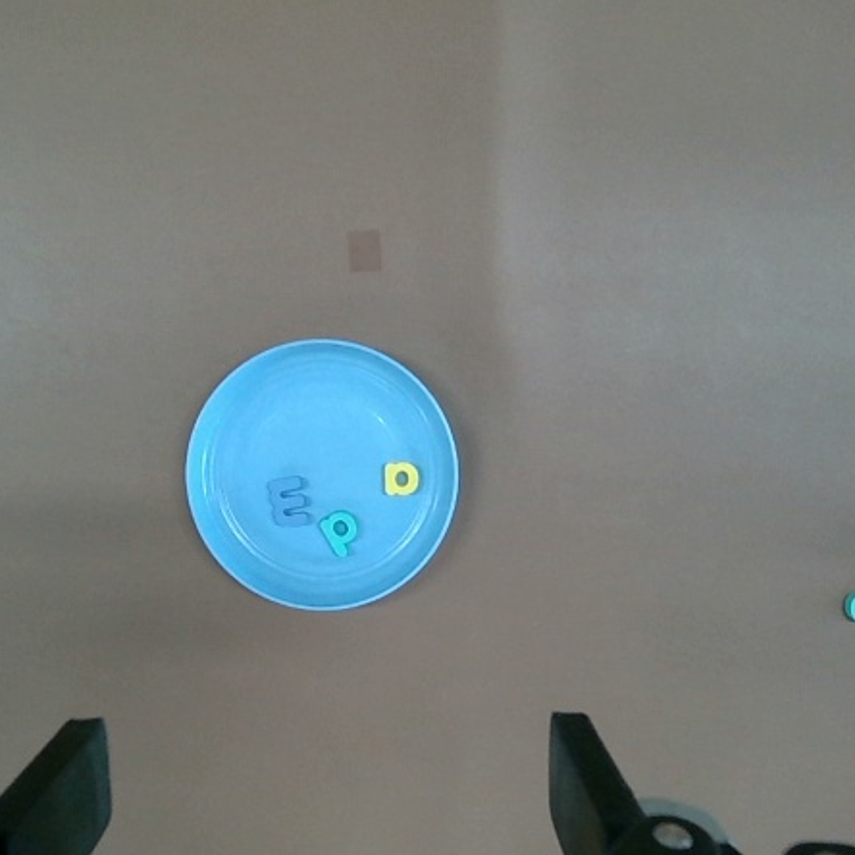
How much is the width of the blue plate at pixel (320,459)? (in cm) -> 19.7 cm
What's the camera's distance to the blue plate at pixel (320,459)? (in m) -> 0.557 m
